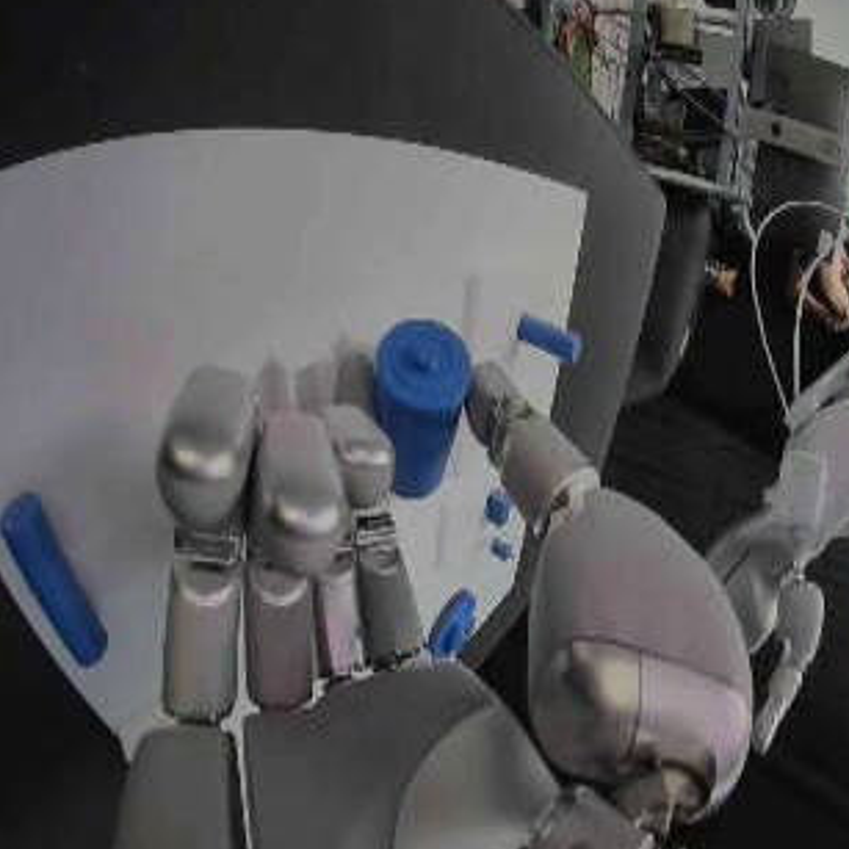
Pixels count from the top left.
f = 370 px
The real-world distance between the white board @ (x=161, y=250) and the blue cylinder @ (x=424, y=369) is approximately 10 cm.
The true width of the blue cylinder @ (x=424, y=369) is 3 cm.
